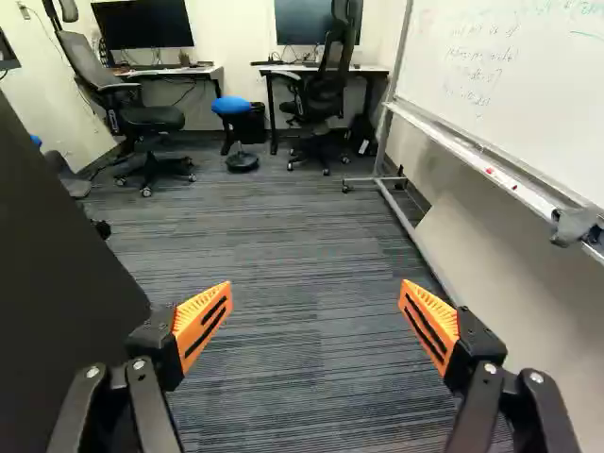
From the lens, the surface at [538, 290] is about seven hundred fifty-two millimetres away.
The distance between the lens and the whiteboard at [500, 85] is seven hundred thirty-two millimetres.
From the viewpoint of this photo, the surface at [448, 245] is one thousand one hundred ninety-three millimetres away.
Relative to the camera, the blue-seated stool at [231, 106] sits at a depth of one thousand seven hundred ninety-three millimetres.
A string stretched from the blue-seated stool at [231, 106] to the surface at [545, 405] would measure two thousand one hundred sixty millimetres.
The surface at [354, 163] lies at roughly two thousand three hundred fifty-five millimetres from the camera.
Going straight from the whiteboard at [500, 85] to the surface at [547, 301] covers seven hundred thirty-two millimetres.
